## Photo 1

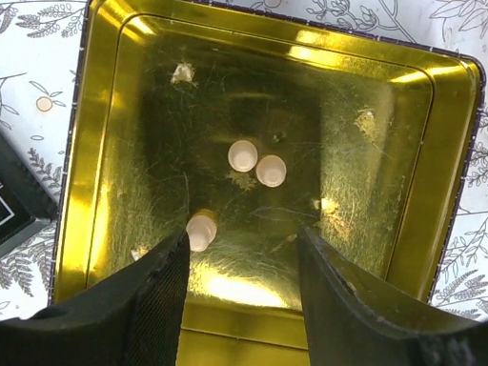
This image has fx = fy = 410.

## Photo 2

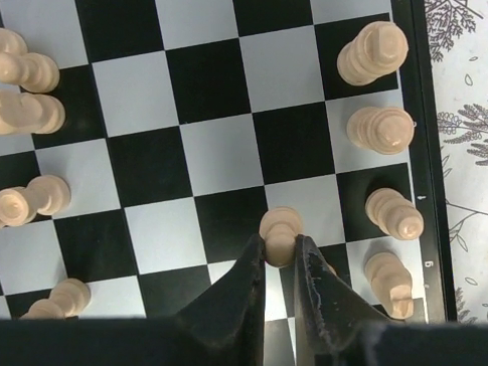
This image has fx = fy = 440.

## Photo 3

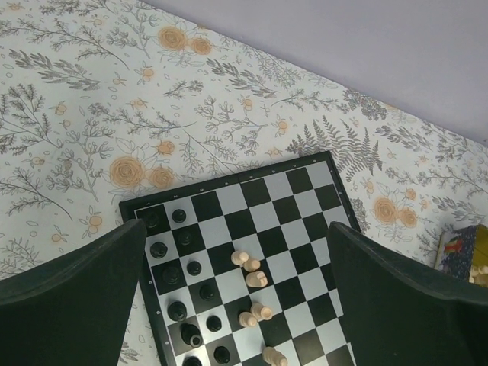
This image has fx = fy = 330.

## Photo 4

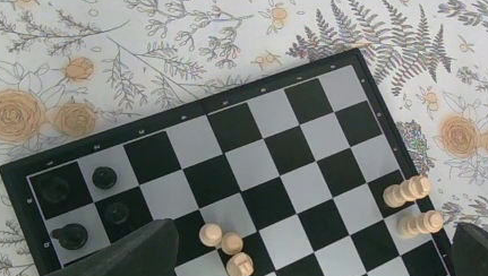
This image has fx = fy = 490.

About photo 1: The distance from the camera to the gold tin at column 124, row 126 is 0.222 meters.
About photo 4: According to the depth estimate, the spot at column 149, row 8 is 0.413 meters from the camera.
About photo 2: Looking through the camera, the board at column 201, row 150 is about 0.191 meters away.
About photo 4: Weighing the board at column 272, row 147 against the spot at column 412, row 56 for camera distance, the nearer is the board at column 272, row 147.
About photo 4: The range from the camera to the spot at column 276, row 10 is 0.428 meters.
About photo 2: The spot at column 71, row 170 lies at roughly 0.198 meters from the camera.
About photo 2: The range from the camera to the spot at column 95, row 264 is 0.204 meters.
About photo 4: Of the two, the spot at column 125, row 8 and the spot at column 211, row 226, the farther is the spot at column 125, row 8.
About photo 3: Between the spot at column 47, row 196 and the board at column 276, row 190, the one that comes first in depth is the spot at column 47, row 196.
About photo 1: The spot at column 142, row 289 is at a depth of 0.087 meters.
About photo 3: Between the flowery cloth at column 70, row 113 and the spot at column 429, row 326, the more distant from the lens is the flowery cloth at column 70, row 113.
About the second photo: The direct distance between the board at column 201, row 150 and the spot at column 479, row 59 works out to 0.133 meters.
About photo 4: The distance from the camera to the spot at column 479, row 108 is 0.429 meters.
